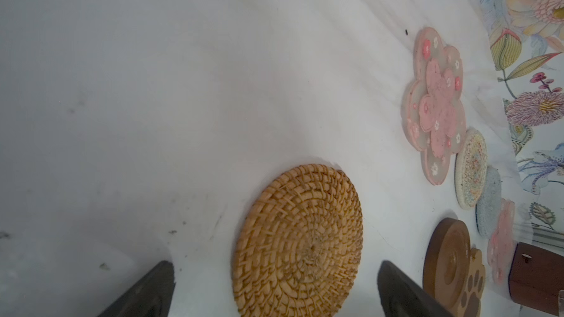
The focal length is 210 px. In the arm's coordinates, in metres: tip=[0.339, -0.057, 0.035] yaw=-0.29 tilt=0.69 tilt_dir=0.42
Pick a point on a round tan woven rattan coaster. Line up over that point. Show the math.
Round tan woven rattan coaster: pixel (296, 259)
Going straight down, the gripper lands at: (249, 253)
Gap right in the picture ≈ 0.033 m
Gap up in the picture ≈ -0.012 m
Picture right, in the arm's axes = (cos(yaw), sin(yaw)) = (cos(-0.29), sin(-0.29)) = (0.958, -0.286)
Picture up, in the arm's axes = (-sin(yaw), cos(yaw)) = (0.286, 0.958)
Move = gap right · picture right + gap up · picture up = 0.033 · (0.958, -0.286) + (-0.012) · (0.286, 0.958) = (0.028, -0.021) m
New position = tip + move = (0.339, -0.057) + (0.028, -0.021) = (0.367, -0.078) m
Distance to move = √(0.028² + (-0.021)²) = 0.035 m
Already lined up (within 0.02 m)? 0.035 ≥ 0.02, so no
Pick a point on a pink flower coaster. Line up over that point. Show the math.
Pink flower coaster: pixel (435, 115)
Going straight down, the gripper lands at: (249, 253)
Gap right in the picture ≈ 0.225 m
Gap up in the picture ≈ 0.086 m
Picture right, in the arm's axes = (cos(yaw), sin(yaw)) = (cos(-0.29), sin(-0.29)) = (0.958, -0.286)
Picture up, in the arm's axes = (-sin(yaw), cos(yaw)) = (0.286, 0.958)
Move = gap right · picture right + gap up · picture up = 0.225 · (0.958, -0.286) + 0.086 · (0.286, 0.958) = (0.240, 0.018) m
New position = tip + move = (0.339, -0.057) + (0.240, 0.018) = (0.579, -0.039) m
Distance to move = √(0.240² + 0.018²) = 0.241 m
Already lined up (within 0.02 m)? 0.241 ≥ 0.02, so no
